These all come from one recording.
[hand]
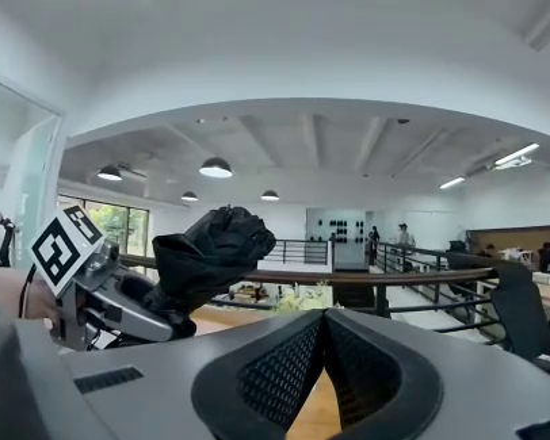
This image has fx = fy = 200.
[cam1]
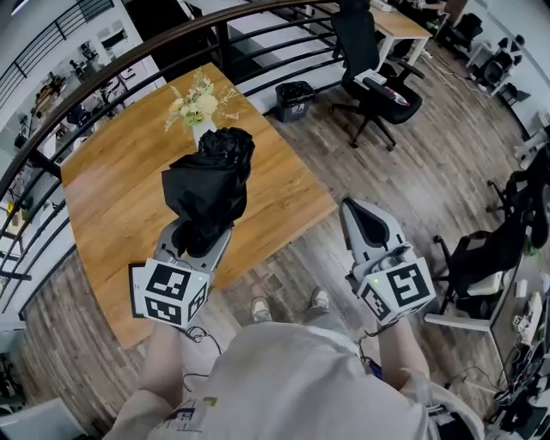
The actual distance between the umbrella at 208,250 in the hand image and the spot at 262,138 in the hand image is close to 5.28 metres.
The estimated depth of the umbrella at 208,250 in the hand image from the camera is 0.22 metres.
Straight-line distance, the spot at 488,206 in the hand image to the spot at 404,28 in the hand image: 6.53 metres.
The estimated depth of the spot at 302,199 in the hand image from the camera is 6.87 metres.
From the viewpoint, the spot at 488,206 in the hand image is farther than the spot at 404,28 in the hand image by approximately 3.12 metres.
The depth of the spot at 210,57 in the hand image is 1.49 metres.
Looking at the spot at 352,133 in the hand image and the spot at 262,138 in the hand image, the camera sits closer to the spot at 352,133 in the hand image.
